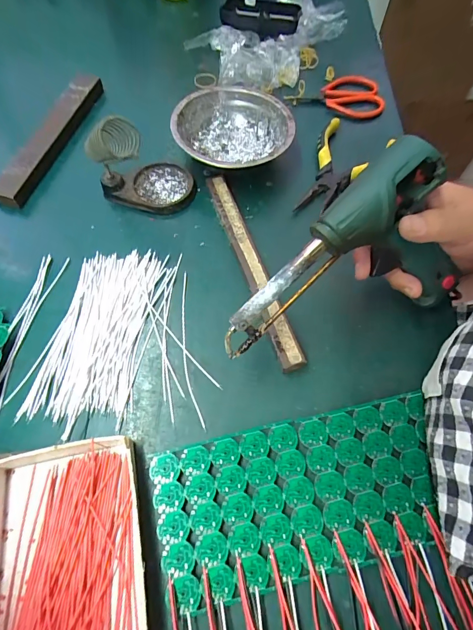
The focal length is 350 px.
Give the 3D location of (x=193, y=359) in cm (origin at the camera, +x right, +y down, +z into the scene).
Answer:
(-3.6, 3.7, 29.5)

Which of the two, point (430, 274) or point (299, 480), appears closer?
point (299, 480)

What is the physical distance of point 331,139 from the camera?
40.6cm

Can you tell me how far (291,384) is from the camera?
0.290m

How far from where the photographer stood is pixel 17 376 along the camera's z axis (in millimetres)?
287

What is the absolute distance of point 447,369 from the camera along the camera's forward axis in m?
0.229

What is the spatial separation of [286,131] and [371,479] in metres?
0.330

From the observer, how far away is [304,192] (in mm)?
377

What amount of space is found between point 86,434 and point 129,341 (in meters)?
0.079

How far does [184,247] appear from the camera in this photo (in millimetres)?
347

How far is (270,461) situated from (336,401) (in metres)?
0.073

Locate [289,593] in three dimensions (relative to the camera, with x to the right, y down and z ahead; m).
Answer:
(0.033, 0.176, 0.222)

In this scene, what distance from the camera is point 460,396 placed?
8.09 inches

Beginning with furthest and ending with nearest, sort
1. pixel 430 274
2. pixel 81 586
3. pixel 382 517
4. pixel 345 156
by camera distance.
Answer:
pixel 345 156 > pixel 430 274 > pixel 382 517 > pixel 81 586

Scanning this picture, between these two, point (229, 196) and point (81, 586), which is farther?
point (229, 196)

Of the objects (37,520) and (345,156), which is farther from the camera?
(345,156)

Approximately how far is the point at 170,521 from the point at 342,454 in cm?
13.0

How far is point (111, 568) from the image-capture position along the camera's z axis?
0.224 meters

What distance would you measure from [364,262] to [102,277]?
0.228 meters

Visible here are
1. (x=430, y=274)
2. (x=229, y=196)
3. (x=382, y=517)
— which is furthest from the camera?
(x=229, y=196)

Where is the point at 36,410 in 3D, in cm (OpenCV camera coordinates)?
(-15.5, 7.4, 27.3)

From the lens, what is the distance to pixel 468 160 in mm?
877

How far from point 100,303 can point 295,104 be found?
33.1cm
